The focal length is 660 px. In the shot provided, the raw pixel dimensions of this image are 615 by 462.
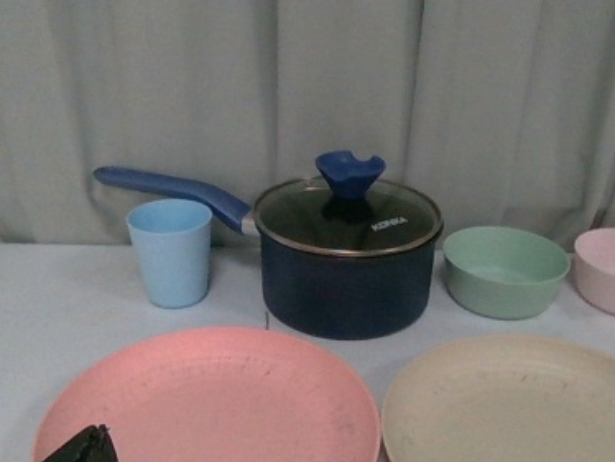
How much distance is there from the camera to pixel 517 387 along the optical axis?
50.0 centimetres

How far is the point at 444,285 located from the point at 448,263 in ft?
0.136

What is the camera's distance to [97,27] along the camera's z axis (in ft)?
1.960

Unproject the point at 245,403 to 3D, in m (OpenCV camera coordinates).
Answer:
(-0.047, 0.131, 0.489)

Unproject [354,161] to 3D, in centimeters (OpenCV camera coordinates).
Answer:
(4.1, -5.9, 58.0)

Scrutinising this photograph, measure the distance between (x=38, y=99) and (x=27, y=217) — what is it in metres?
0.140

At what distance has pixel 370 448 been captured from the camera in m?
0.416

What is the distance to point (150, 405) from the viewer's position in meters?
0.483

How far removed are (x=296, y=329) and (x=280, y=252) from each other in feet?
0.254

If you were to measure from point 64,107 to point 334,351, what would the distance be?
33.8 cm

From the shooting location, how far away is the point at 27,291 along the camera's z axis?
634 millimetres

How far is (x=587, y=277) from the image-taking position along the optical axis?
624mm

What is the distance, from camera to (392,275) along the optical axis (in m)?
0.545

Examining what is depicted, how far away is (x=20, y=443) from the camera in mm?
454

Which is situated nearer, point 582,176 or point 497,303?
point 497,303

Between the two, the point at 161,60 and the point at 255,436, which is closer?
the point at 255,436

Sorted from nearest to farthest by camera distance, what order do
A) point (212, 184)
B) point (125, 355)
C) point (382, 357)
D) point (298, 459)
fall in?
point (298, 459)
point (125, 355)
point (382, 357)
point (212, 184)

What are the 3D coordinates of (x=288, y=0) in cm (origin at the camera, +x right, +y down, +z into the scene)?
(-1.6, -19.4, 57.6)

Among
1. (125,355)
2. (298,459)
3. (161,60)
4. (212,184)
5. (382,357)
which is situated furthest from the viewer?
(212,184)

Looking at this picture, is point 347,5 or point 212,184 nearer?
point 347,5

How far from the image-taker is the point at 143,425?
1.523ft

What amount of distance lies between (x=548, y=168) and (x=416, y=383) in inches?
12.11

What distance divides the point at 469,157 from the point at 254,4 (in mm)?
248
